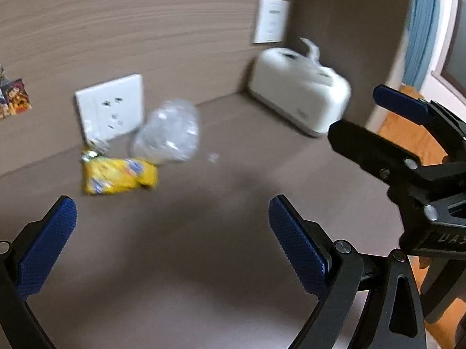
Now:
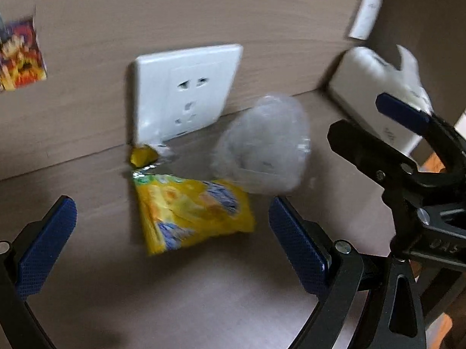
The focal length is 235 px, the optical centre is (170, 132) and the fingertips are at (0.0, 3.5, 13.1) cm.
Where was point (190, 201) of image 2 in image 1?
[114, 170]
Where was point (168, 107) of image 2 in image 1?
[100, 118]
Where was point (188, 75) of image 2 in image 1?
[108, 98]
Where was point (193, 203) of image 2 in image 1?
[116, 170]
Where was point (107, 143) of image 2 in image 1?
[70, 144]
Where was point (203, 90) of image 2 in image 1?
[121, 106]
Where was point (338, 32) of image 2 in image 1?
[242, 42]
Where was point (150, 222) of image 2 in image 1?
[88, 180]
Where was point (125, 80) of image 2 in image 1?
[73, 105]
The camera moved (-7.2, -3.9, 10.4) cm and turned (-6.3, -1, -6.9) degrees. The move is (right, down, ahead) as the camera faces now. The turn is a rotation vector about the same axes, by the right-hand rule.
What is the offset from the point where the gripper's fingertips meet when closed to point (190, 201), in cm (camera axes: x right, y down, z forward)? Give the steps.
In image 1: (114, 170)
Lens distortion: small
Corrected for the turn = (114, 170) rotated by (6.3, 1, 6.9) degrees = (116, 137)
Shift in x = 116 - 190 = -74 px
Pixels from centre = 116 - 170 = -54 px
Depth = (focal length · move right - pixels from centre · move ahead) / shift = (235 · (-7.2) - (-54) · 10.4) / (-74) = (-1692 - (-561.6)) / (-74) = -1130.4 / (-74) = 15.3 cm
Right of the camera ≈ 1.3 cm
Down from the camera ≈ 4.7 cm
From the fingertips = (right, down, depth) - fingertips = (1.3, 4.7, 15.3) - (0.0, 3.5, 13.1) = (1.3, 1.2, 2.2) cm
If I closed now, would that point be between the fingertips? no
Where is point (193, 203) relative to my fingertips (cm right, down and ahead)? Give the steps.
In image 1: (116, 170)
Lens distortion: small
Corrected for the turn = (116, 170) rotated by (6.3, 1, 6.9) degrees = (118, 137)
Shift in x = 118 - 193 = -75 px
Pixels from centre = 118 - 170 = -52 px
Depth = (focal length · move right - pixels from centre · move ahead) / shift = (235 · (-7.2) - (-52) · 10.4) / (-75) = (-1692 - (-540.8)) / (-75) = -1151.2 / (-75) = 15.3 cm
Right of the camera ≈ 1.6 cm
Down from the camera ≈ 4.8 cm
From the fingertips = (right, down, depth) - fingertips = (1.6, 4.8, 15.3) - (0.0, 3.5, 13.1) = (1.6, 1.3, 2.2) cm
If I closed now, would that point be between the fingertips? no
